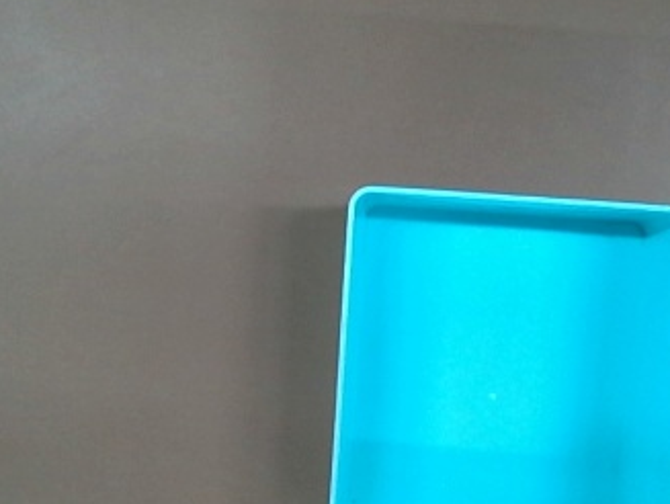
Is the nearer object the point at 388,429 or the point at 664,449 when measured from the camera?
the point at 664,449

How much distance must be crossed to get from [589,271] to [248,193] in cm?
27.5

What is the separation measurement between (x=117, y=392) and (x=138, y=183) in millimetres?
170

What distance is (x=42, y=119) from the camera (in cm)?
63.8

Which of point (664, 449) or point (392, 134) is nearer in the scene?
point (664, 449)

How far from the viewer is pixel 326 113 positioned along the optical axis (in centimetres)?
62.7

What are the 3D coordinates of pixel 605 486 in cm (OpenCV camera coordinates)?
(21.9, 19.0, 62.7)

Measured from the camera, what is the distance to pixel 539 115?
61.9cm

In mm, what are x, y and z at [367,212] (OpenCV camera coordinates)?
(26, -31, 625)

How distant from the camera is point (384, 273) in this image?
629mm

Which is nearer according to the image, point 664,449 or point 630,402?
point 664,449

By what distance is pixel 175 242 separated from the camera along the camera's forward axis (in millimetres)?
636

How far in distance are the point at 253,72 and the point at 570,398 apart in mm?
360

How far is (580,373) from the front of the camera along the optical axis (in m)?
0.625

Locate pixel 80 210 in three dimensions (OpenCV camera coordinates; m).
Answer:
(-0.203, -0.033, 0.639)

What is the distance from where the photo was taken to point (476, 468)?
2.075 ft

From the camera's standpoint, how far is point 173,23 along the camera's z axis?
2.065 feet

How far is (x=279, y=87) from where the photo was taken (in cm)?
62.7

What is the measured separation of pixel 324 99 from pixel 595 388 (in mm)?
313

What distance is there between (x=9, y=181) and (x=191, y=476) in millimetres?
280

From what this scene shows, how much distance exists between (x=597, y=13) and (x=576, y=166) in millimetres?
117
